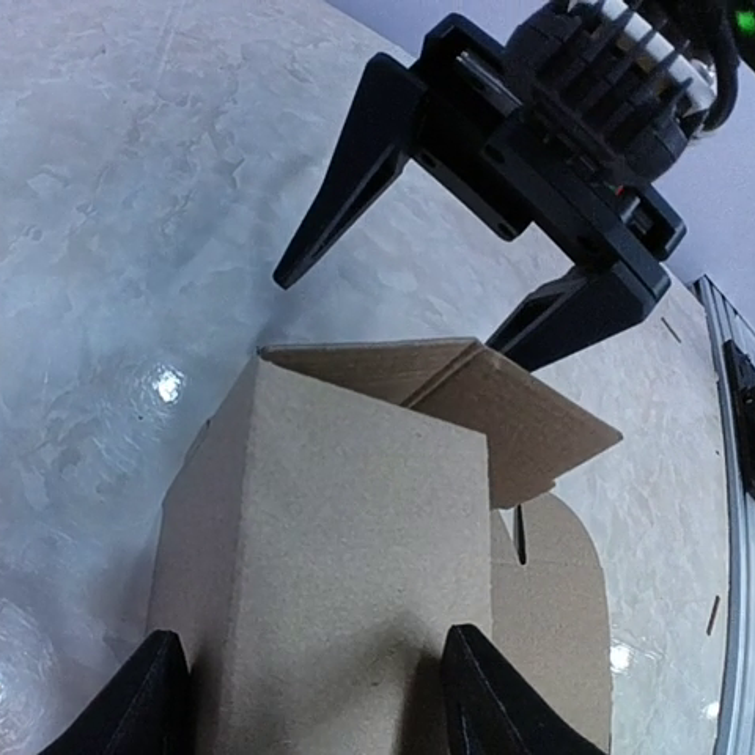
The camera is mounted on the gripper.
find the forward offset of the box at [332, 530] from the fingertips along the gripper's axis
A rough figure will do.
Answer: 1 centimeter.
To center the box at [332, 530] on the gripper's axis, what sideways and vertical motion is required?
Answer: Shift 0.1 inches right and 0.8 inches up.
